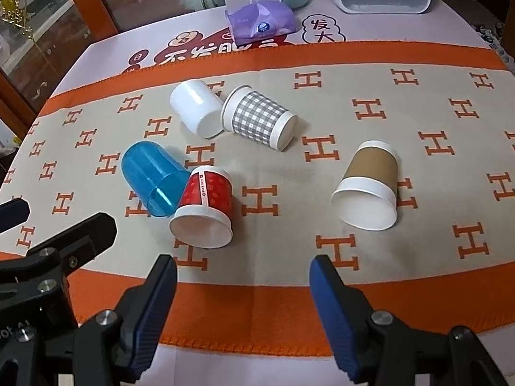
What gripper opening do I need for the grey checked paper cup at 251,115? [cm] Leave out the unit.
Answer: 5.8
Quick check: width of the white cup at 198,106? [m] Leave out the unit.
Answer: 0.062
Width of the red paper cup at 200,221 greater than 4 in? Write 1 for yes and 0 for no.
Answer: 0
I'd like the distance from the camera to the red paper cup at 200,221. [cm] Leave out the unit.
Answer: 30.0
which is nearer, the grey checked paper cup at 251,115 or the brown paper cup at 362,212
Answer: brown paper cup
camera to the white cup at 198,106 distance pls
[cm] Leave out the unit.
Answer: 39.8
